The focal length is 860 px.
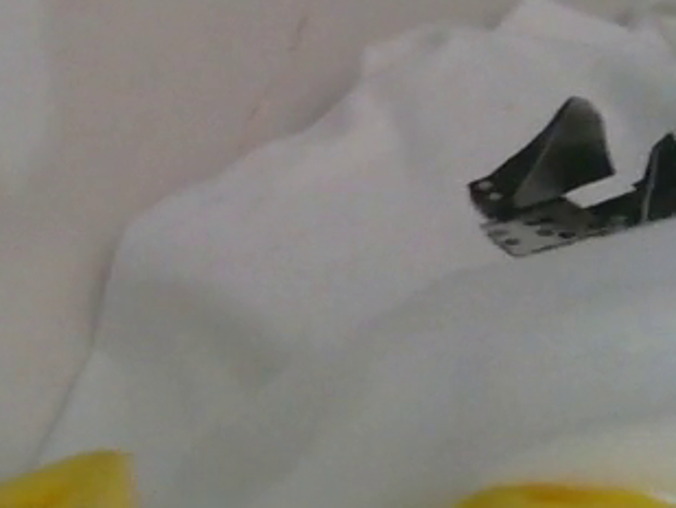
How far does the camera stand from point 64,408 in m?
0.26

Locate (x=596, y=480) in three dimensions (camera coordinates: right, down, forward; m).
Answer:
(0.024, 0.021, 0.085)

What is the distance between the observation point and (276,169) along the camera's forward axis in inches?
11.72

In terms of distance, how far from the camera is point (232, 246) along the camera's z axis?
283 millimetres

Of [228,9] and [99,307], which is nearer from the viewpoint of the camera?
[99,307]

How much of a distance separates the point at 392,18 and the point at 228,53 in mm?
73

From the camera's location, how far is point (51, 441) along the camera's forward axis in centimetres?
25.2

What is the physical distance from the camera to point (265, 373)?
0.893 feet

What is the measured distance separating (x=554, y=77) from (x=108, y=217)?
17.0 centimetres

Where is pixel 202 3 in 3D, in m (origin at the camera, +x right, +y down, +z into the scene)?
(-0.050, -0.092, 0.309)

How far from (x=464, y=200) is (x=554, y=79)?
6.7 centimetres

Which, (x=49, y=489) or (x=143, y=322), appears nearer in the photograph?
(x=49, y=489)

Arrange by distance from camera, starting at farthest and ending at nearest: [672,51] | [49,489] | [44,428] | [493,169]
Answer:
1. [672,51]
2. [493,169]
3. [44,428]
4. [49,489]

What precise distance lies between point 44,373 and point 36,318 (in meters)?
0.02

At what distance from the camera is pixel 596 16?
1.254 feet

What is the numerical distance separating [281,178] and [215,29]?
6.2 centimetres

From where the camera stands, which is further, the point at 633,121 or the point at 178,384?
the point at 633,121

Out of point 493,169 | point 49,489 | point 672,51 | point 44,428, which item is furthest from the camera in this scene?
point 672,51

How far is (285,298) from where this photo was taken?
279mm

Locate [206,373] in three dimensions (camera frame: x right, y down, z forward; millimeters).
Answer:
(-41, 37, 272)

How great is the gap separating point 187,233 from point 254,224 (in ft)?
0.07

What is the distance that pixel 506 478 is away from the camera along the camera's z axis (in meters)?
0.09

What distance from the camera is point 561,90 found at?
1.036 feet
